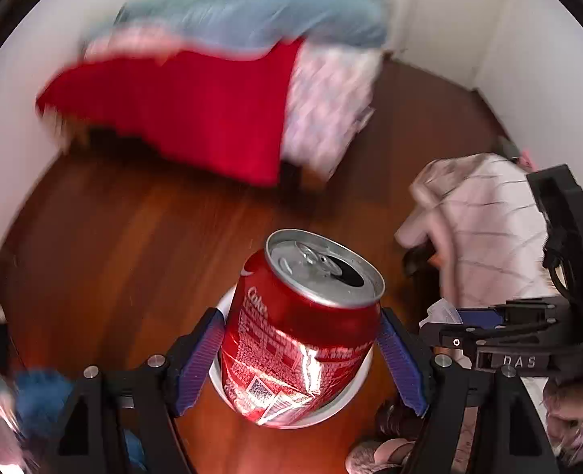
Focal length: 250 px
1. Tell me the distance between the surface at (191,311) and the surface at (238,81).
61.2 cm
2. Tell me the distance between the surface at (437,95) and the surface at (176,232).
200.9 cm
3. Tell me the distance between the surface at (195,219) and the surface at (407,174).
83.3 cm
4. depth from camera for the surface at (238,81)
Estimated at 51.2 cm.
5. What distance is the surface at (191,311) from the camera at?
It's roughly 61.8 cm from the lens.
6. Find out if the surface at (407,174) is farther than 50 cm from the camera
Yes.
